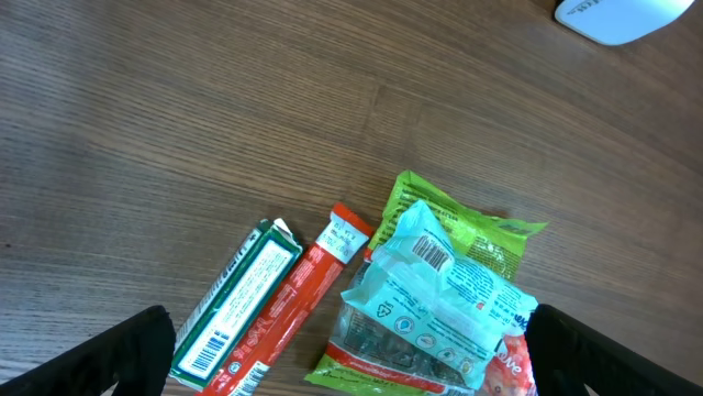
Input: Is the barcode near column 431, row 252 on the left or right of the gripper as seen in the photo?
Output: right
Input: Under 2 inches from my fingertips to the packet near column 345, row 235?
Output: no
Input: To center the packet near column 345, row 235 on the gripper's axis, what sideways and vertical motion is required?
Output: left 0.2 inches / down 2.2 inches
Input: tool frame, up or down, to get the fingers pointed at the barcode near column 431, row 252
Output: down
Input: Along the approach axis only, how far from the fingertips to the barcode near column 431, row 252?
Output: approx. 4.6 inches
